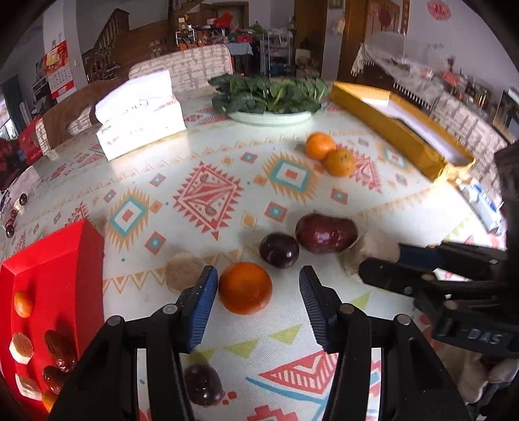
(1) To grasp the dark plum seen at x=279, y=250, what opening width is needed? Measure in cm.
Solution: 2.8 cm
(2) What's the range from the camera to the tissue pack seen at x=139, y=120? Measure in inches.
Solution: 8.9 in
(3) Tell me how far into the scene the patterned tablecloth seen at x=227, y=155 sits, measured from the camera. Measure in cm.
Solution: 23.5 cm
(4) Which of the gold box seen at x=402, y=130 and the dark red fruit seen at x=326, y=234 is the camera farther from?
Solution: the gold box
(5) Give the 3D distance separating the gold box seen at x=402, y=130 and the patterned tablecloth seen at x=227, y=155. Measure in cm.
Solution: 27.6 cm
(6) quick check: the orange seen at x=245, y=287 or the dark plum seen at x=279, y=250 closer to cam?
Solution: the orange
